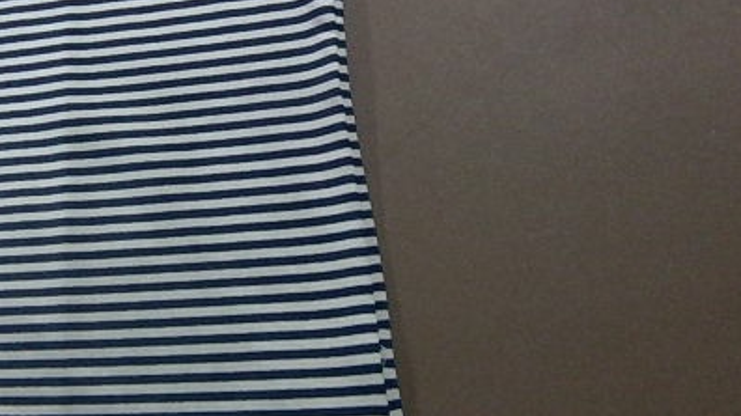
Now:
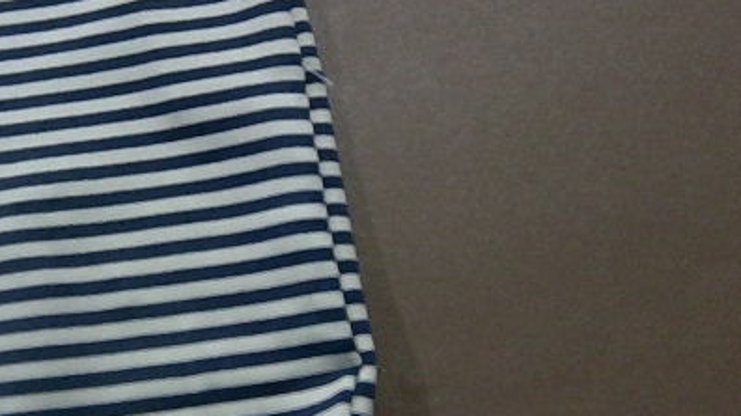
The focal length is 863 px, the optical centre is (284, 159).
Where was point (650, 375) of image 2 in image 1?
out of view
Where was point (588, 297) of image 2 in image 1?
out of view
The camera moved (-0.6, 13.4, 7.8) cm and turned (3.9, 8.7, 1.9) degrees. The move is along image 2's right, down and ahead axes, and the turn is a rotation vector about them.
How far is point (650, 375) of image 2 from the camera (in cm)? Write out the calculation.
Same point in image 1: out of view, so can't triangulate
Depth ≈ 17.3 cm
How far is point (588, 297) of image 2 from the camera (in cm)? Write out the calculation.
Same point in image 1: out of view, so can't triangulate
Depth ≈ 17.9 cm
